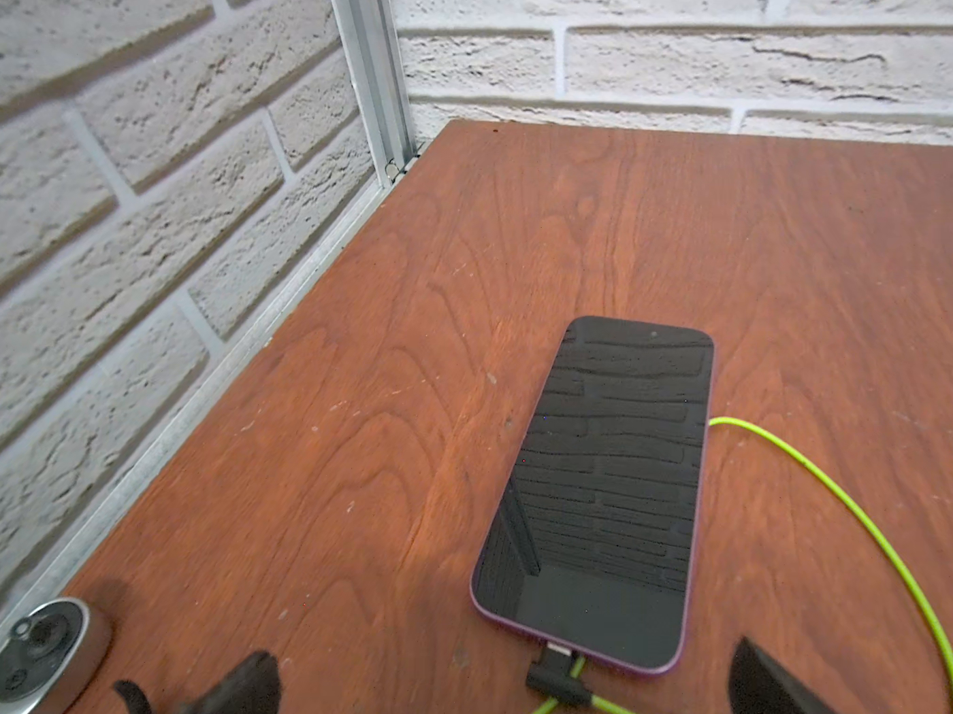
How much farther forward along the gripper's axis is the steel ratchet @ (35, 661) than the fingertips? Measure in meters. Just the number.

0.035

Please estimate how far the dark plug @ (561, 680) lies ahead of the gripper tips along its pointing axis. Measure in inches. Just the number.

1.1

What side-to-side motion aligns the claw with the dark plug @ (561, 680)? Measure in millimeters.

16 right

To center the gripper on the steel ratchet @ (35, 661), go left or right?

left

